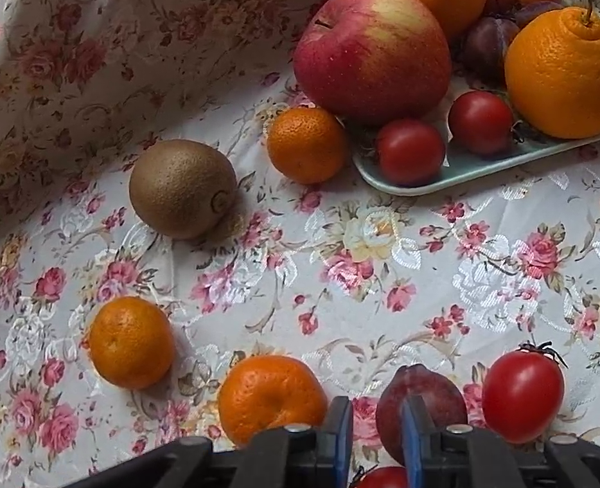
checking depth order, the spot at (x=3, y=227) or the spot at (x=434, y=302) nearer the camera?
The spot at (x=434, y=302)
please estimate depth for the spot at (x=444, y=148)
About 22.7 cm
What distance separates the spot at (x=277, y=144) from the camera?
About 23.4 cm
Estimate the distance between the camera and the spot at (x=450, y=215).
About 22.7 cm
